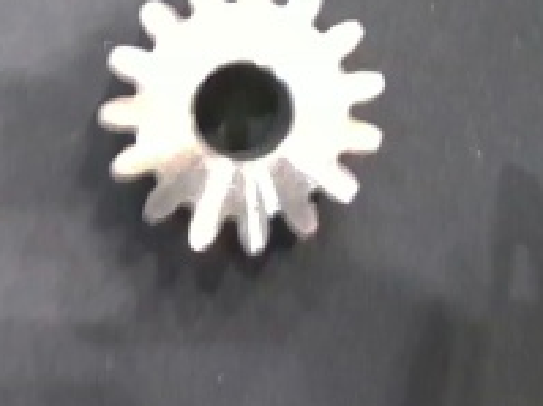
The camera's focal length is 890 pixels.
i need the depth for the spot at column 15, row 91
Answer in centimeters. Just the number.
15.3
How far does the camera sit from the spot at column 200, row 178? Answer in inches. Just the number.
5.2
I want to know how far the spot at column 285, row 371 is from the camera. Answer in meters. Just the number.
0.164
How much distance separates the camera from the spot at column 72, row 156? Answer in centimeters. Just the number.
15.5
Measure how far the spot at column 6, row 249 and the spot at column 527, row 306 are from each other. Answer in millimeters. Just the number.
95
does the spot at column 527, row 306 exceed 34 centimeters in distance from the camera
No.
